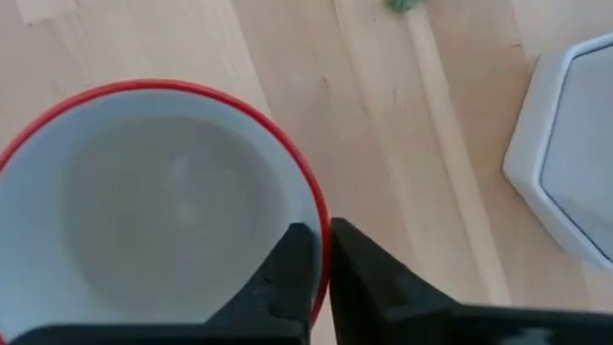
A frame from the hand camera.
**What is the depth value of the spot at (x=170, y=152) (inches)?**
4.8 in

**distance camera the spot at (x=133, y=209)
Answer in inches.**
4.9 in

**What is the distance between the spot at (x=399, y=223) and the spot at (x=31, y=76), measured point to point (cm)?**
18.7 cm

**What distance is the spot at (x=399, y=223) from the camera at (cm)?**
20.4 cm

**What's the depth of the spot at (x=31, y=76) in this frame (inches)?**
6.5 in

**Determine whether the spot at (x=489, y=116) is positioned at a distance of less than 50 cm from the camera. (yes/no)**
yes

